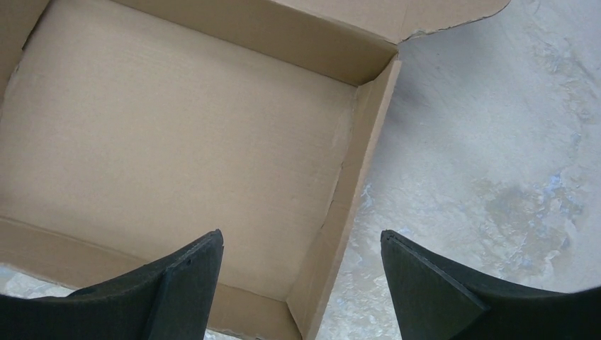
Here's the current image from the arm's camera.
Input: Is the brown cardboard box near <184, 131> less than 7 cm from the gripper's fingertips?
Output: no
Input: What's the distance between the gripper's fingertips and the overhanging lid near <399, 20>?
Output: 5.5 in
